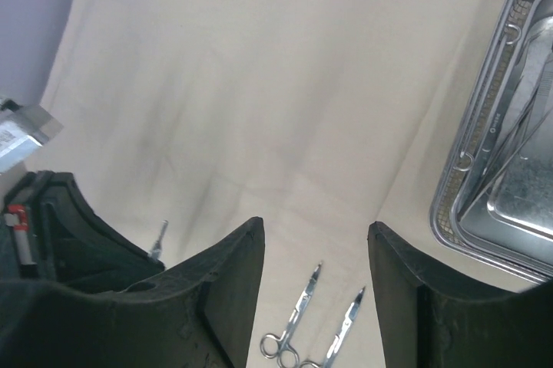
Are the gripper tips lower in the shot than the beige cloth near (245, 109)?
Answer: Yes.
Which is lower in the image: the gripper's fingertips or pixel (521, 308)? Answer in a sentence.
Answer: Pixel (521, 308) is lower in the image.
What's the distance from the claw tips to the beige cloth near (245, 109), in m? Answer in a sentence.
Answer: The distance separating the beige cloth from the fingertips is 0.31 m.
